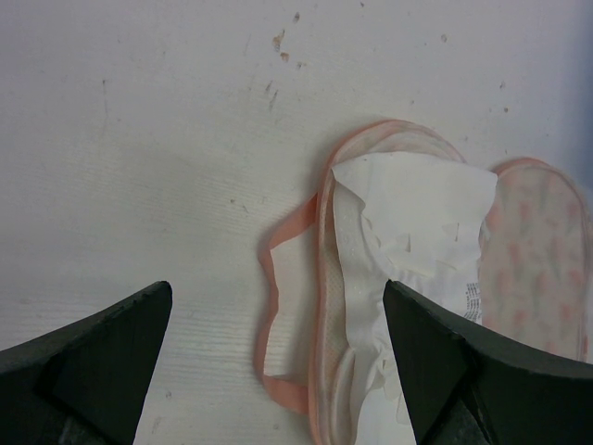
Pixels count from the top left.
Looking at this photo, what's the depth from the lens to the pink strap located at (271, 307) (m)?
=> Estimated at 0.297 meters.
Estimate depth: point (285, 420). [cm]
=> That's 30.1 centimeters.
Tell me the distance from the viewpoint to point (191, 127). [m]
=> Looks like 0.277 meters.
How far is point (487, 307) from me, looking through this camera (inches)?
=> About 15.1 inches.
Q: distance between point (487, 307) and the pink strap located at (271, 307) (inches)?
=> Somewhere around 9.5 inches.
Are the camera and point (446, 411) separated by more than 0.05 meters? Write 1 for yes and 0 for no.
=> 1
